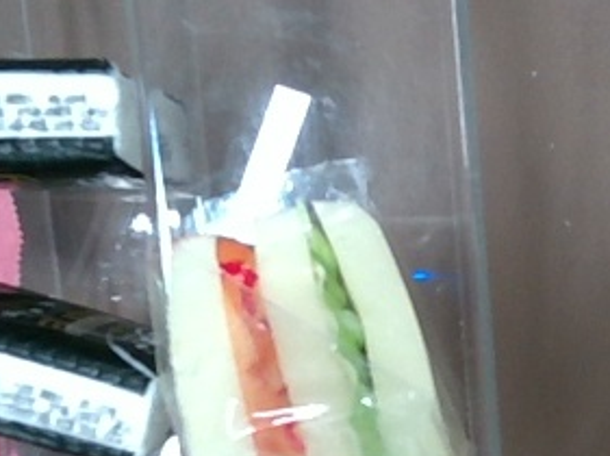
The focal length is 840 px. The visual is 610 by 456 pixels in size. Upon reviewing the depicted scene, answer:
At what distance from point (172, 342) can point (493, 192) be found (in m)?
0.199

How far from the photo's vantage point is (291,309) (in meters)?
0.171

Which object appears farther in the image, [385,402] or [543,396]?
[543,396]

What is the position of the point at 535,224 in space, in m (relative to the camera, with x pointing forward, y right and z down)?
(0.336, 0.094, -0.001)

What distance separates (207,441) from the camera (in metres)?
0.152

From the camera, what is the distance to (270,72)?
357 mm

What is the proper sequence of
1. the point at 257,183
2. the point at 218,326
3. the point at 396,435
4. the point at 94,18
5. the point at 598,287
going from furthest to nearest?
the point at 94,18
the point at 598,287
the point at 257,183
the point at 218,326
the point at 396,435

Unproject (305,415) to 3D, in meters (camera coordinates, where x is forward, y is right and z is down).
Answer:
(0.150, 0.000, 0.034)

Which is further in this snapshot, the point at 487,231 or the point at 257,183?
the point at 487,231

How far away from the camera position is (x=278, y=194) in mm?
202

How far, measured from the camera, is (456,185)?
0.342m

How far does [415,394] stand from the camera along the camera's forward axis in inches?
5.96

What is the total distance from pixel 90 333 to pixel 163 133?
0.058 metres

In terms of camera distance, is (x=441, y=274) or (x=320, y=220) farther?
(x=441, y=274)

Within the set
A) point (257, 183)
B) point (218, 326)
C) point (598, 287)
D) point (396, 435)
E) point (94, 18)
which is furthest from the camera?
point (94, 18)

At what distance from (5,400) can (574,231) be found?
0.221 metres

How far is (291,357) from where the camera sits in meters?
0.161

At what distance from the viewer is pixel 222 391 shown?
0.160 meters

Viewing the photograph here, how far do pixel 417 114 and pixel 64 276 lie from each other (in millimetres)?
161

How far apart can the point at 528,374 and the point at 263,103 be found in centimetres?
15.6

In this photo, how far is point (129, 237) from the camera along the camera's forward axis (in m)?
0.361

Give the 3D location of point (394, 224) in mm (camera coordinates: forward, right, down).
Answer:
(346, 37, -1)

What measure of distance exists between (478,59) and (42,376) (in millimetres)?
211
